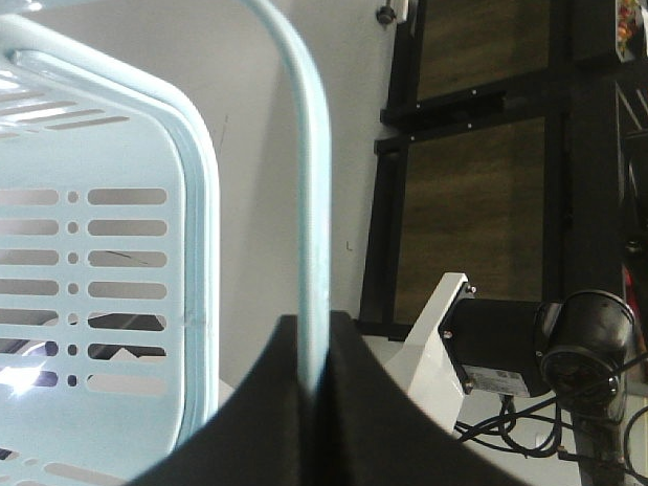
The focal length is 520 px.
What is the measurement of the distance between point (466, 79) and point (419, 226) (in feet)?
1.689

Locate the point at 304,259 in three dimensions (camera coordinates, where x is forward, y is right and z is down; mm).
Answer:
(98, -4, 3)

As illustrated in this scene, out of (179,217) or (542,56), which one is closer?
(179,217)

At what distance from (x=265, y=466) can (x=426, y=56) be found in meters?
1.958

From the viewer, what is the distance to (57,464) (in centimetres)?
28.3

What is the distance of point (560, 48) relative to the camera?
1497 millimetres

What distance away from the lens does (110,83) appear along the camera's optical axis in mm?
198

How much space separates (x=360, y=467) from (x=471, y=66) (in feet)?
5.949

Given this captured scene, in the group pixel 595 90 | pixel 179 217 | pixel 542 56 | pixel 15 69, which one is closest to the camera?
pixel 15 69

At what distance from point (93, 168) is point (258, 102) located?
118.8cm

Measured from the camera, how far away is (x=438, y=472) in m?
0.063

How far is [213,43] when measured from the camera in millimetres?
1292

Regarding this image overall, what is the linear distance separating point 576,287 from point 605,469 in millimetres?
937

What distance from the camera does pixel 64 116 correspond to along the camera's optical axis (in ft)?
0.780

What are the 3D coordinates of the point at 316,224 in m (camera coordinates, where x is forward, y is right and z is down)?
(0.099, -0.001, -0.003)

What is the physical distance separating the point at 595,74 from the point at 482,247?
1.815ft

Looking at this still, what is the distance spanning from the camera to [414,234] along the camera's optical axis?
1.693m

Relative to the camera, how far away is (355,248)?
167.2 centimetres

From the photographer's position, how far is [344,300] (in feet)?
5.318

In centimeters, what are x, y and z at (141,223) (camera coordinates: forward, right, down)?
(28.1, -10.0, -1.1)

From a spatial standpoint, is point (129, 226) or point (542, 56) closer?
point (129, 226)

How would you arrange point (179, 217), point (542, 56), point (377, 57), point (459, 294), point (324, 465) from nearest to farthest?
1. point (324, 465)
2. point (179, 217)
3. point (459, 294)
4. point (542, 56)
5. point (377, 57)

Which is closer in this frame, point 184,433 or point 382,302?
point 184,433
